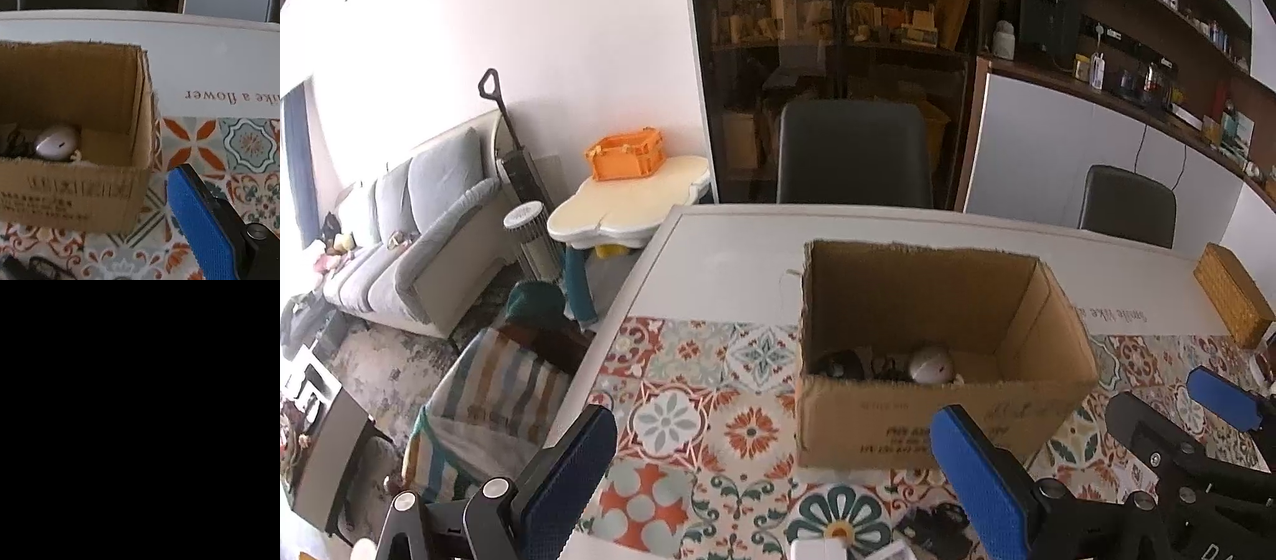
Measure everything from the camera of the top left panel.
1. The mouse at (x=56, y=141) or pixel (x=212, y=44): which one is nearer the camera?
The mouse at (x=56, y=141), it seems.
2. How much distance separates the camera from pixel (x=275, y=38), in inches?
Estimated at 25 in.
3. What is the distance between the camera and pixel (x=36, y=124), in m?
Around 0.40 m.
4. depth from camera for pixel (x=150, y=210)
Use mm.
I'd say 369 mm.
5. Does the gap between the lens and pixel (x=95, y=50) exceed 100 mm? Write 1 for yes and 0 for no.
1
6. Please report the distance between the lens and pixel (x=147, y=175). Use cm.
Pixel (x=147, y=175) sits about 23 cm away.
